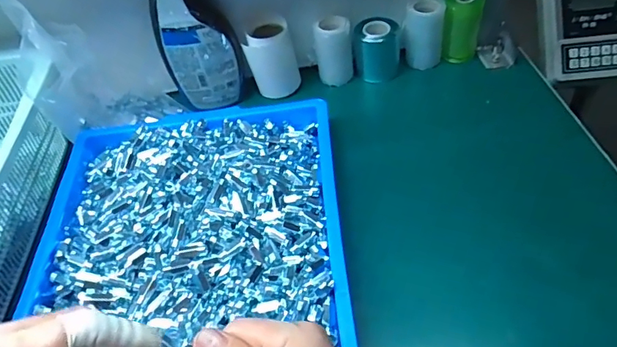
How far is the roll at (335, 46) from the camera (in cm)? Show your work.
Edge pixels: (330, 15), (336, 86)
True size: about 9.3 cm
Size in the image = sqrt((336 - 330)^2 + (86 - 15)^2) = 71 px
Focal length: about 460 px
Depth = focal length * true size / size in the image = 460 * 9.3 / 71 = 60.3 cm
